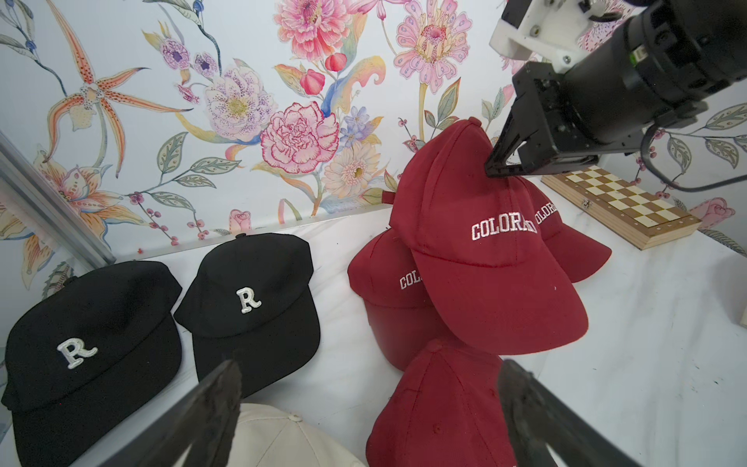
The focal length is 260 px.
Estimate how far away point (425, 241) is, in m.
0.280
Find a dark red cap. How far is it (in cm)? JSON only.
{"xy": [405, 322], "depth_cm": 36.2}
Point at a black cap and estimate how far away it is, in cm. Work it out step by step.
Position in the image: (247, 312)
Endpoints: (237, 236), (254, 392)
Apparent size = √((254 − 237)² + (392 − 236)²) = 157 px
True size ≈ 20.3 cm
Distance = focal length × true size ÷ apparent size = 260 × 20.3 ÷ 157 = 33.6 cm
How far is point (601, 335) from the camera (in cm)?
35.7
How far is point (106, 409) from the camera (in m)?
0.308
